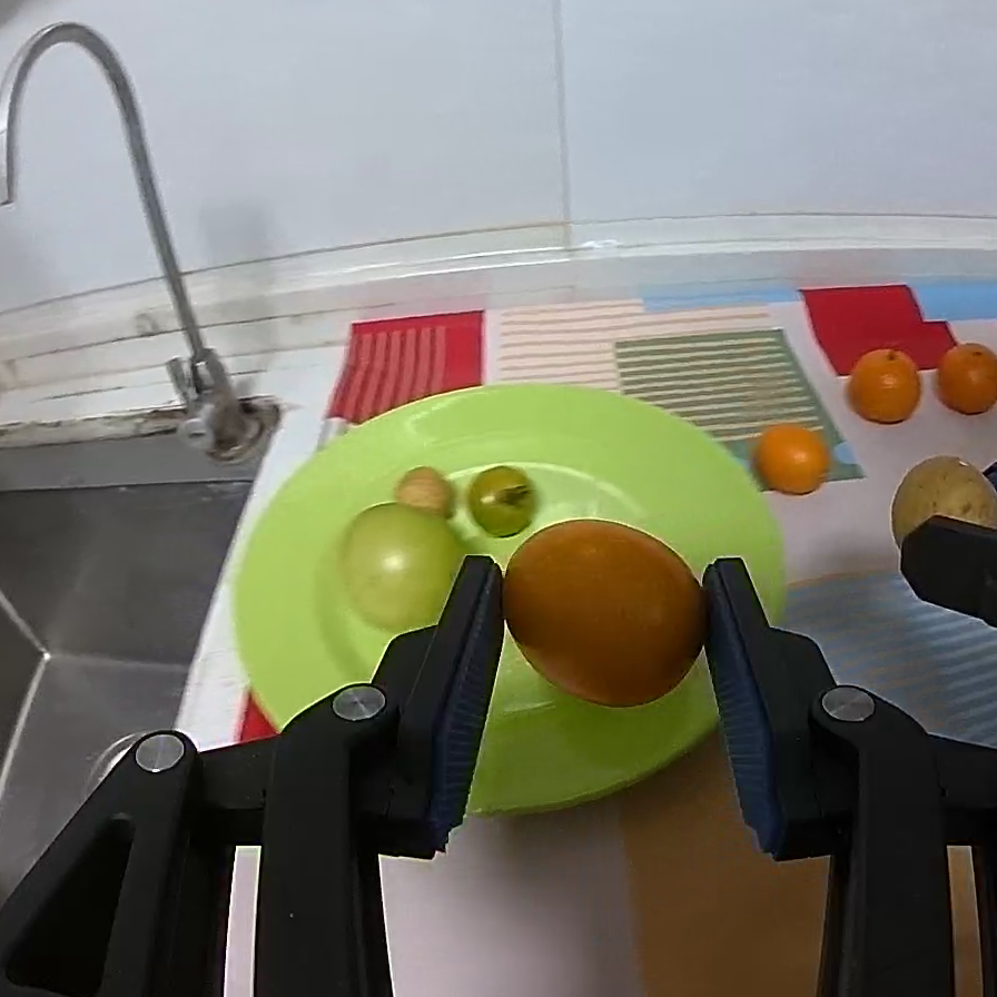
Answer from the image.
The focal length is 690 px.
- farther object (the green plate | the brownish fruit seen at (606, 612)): the green plate
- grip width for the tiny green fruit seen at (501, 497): 28 mm
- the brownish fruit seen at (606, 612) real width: 37 mm
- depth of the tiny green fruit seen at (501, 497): 276 mm
